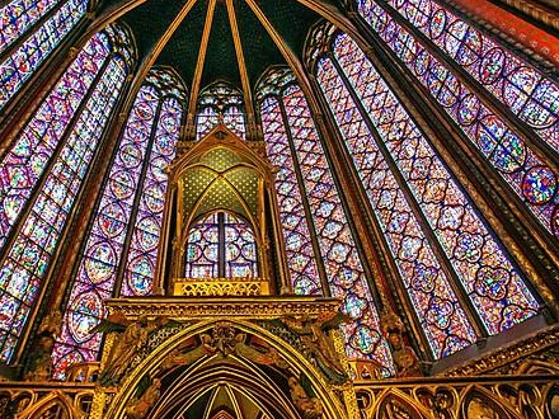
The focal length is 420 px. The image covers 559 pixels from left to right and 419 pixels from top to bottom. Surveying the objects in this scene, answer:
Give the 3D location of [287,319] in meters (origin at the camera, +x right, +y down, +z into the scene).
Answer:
(0.08, 1.17, 4.57)

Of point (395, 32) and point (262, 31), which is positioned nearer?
point (395, 32)

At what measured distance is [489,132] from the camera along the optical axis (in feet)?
23.9

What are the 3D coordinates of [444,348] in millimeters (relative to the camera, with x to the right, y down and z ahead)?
(2722, 2318, 7337)

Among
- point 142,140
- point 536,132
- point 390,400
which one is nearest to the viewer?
point 390,400

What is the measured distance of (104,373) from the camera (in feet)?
12.6

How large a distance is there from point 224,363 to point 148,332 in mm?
900

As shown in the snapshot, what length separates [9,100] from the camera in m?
7.56

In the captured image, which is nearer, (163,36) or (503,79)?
(503,79)

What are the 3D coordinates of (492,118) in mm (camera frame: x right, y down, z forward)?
(3482, -1500, 7259)

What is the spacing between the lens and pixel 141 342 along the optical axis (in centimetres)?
414

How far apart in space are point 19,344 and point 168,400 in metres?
3.96

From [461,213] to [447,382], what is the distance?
13.9ft

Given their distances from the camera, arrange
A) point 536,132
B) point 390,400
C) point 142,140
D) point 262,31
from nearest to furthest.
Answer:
point 390,400 < point 536,132 < point 142,140 < point 262,31

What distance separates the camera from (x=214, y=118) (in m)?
13.3

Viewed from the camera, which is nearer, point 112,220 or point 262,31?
point 112,220

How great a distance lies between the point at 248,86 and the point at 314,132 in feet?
7.82

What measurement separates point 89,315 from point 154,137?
5655mm

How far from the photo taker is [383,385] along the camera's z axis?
4048mm

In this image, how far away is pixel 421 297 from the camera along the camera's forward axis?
26.3 feet

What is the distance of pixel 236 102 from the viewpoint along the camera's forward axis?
45.6ft

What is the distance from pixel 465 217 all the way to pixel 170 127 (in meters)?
8.55

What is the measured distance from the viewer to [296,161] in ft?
38.0
